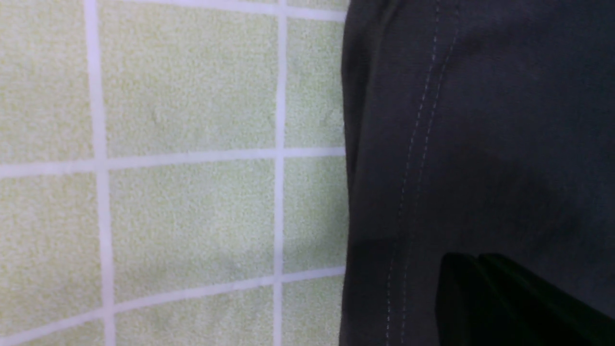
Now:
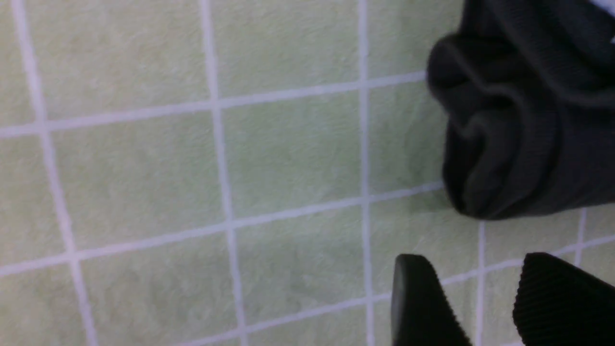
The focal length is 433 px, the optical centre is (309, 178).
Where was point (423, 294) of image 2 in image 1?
on the gripper
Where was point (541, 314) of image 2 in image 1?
on the gripper
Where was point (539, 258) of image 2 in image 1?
on the gripper
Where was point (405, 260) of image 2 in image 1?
on the gripper
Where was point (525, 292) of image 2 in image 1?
on the gripper
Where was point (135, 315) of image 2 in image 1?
out of view
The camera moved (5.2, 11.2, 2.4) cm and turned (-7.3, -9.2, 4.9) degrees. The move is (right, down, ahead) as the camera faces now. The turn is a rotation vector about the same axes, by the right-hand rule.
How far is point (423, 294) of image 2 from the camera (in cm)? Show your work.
Same point in image 1: it moves with the camera, so can't triangulate
Depth ≈ 9.7 cm
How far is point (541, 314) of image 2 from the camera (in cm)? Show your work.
Same point in image 1: it moves with the camera, so can't triangulate
Depth ≈ 10.0 cm
